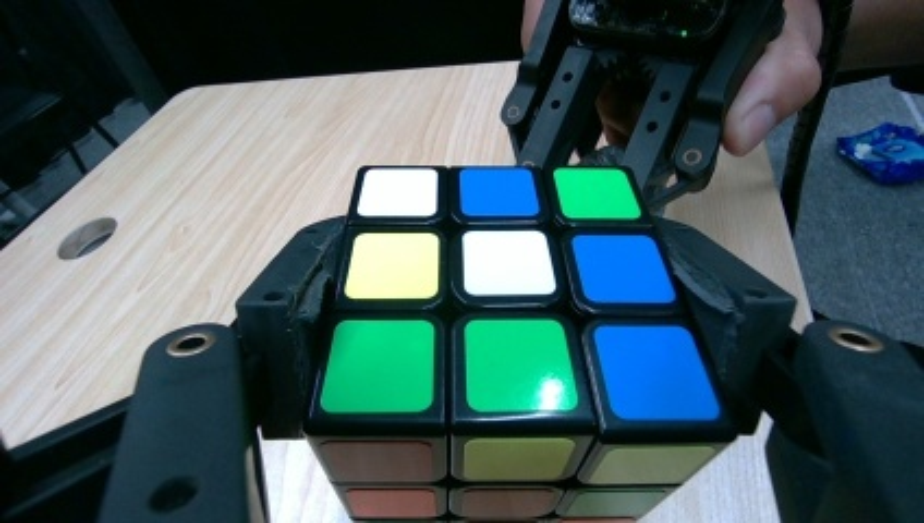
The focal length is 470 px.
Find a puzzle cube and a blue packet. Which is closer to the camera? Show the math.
Puzzle cube: pixel (502, 288), depth ~ 8.2 cm
Blue packet: pixel (885, 151), depth ~ 126.3 cm
Comparison: 8.2 < 126.3
Closer: puzzle cube
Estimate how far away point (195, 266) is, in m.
0.342
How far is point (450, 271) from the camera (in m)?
0.084
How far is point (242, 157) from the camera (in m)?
0.432
